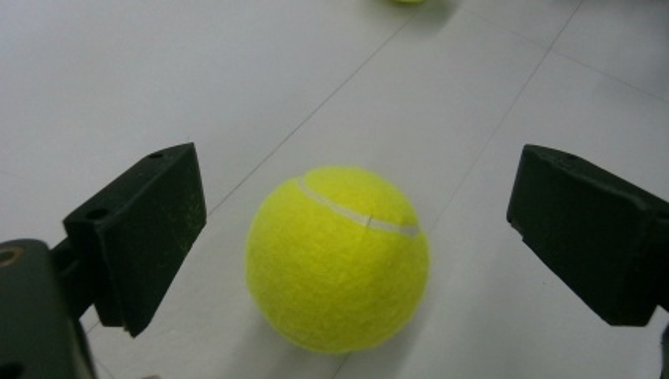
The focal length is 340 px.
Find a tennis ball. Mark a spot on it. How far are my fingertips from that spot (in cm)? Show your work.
Where the fingertips would meet: pixel (349, 174), depth ≈ 10.8 cm
Tennis ball: pixel (338, 259), depth ≈ 9.8 cm
Forward = object depth - fingertip depth = 9.8 - 10.8 = -1.0 cm
Right of the fingertips ≈ -0.3 cm
Down from the fingertips ≈ 2.5 cm
Distance = √(forward² + right² + down²) = √((-1.0)² + (-0.3)² + 2.5²) = 2.7 cm
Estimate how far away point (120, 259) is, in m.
0.063
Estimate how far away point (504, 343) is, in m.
0.146
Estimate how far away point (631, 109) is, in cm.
21.4
